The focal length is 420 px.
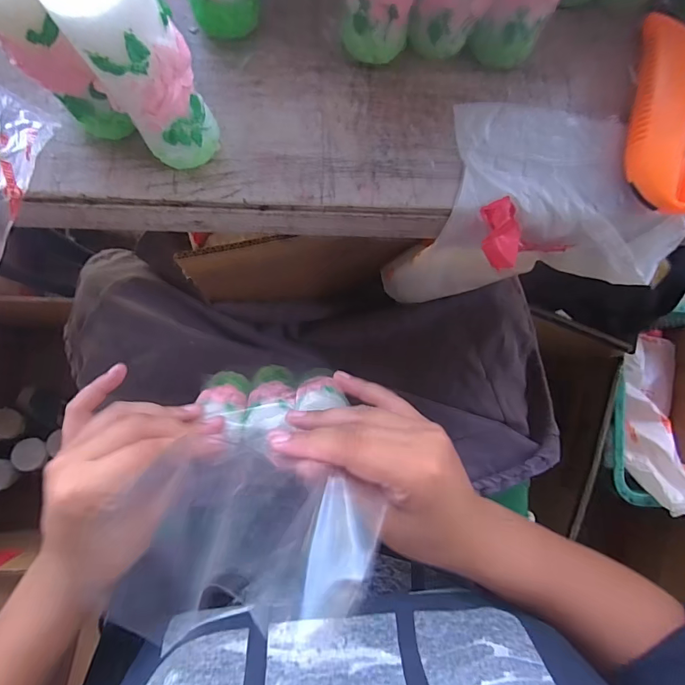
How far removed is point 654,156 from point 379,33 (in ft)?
0.608

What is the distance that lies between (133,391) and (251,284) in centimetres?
15.8

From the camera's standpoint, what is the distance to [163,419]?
0.251 metres

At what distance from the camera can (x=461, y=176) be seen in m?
0.275

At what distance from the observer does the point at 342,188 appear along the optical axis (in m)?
0.269

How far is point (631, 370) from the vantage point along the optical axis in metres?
0.795

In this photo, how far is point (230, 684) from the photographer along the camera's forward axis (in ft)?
0.684

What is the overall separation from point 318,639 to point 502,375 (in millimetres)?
301

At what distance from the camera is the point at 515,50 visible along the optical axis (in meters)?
0.267

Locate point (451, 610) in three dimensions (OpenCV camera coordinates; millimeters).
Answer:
(64, 158, 248)

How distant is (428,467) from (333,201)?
0.170 metres

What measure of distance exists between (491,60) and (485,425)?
0.309 metres

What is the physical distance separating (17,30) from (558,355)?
0.841 m

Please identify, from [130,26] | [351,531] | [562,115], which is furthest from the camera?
[562,115]

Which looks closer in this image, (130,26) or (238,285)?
(130,26)

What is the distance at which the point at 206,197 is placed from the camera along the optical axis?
26.2cm

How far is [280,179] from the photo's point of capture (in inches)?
10.48

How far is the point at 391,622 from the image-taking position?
23.3 cm

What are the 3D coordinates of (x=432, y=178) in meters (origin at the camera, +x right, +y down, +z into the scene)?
(0.057, -0.105, 0.275)

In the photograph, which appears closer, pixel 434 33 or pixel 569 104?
pixel 434 33

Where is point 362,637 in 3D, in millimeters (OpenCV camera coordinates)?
(11, 160, 226)

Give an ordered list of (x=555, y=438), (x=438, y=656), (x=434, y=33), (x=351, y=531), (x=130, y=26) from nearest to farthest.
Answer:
(x=130, y=26) < (x=351, y=531) < (x=438, y=656) < (x=434, y=33) < (x=555, y=438)

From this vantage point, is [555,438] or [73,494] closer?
[73,494]
